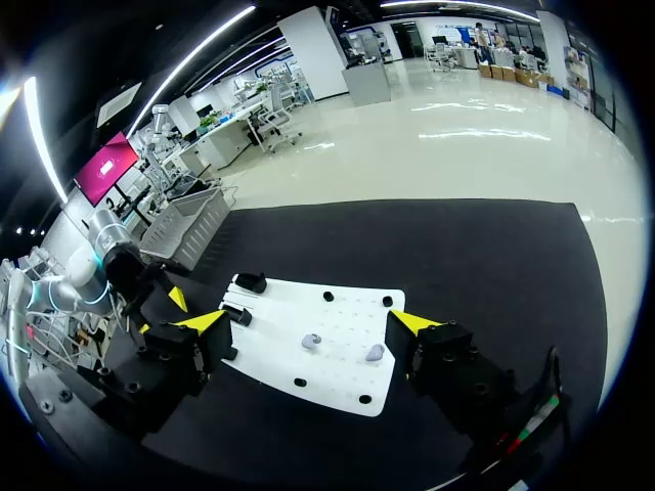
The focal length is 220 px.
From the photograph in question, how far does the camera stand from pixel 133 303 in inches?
10.20

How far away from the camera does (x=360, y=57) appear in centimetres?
303.9

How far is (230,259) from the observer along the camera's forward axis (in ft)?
1.433

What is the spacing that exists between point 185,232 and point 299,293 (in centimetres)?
32.1

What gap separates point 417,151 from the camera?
1790 millimetres

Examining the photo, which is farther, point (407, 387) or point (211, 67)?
point (211, 67)

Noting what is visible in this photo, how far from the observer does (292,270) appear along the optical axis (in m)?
0.353

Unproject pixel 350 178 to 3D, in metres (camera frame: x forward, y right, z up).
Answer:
(1.881, 0.318, 0.543)

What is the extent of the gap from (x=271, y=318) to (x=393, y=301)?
173mm

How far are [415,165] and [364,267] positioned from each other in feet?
5.645

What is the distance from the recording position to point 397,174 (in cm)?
167.5

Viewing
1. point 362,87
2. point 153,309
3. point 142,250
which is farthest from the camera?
point 362,87

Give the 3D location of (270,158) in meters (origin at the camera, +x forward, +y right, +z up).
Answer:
(2.994, -0.654, 1.192)

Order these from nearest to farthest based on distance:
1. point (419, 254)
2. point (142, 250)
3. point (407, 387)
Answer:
point (407, 387) < point (419, 254) < point (142, 250)

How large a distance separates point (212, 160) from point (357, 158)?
2.875 m

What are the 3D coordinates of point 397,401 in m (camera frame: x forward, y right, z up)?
(0.169, 0.087, -0.173)

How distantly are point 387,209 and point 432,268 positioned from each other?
14.2 centimetres

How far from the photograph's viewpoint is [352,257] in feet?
1.063

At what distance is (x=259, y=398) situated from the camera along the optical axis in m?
0.222

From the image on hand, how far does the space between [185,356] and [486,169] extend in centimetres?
198.3

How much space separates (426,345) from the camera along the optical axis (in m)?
0.069

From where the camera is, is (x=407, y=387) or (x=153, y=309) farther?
(x=153, y=309)

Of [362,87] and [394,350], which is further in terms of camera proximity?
[362,87]
